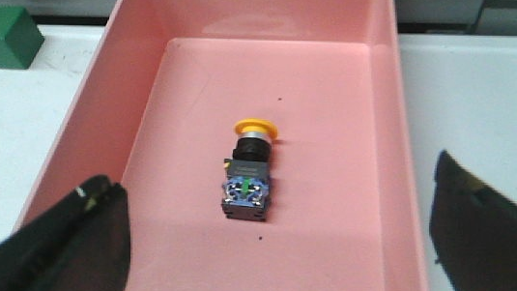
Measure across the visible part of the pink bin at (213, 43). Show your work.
True span ≈ 23.6 cm
Edges: (56, 139), (407, 139)
Span in pixels = 407 − 56 = 351 px
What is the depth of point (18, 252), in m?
0.08
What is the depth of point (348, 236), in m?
0.37
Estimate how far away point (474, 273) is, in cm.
9.4
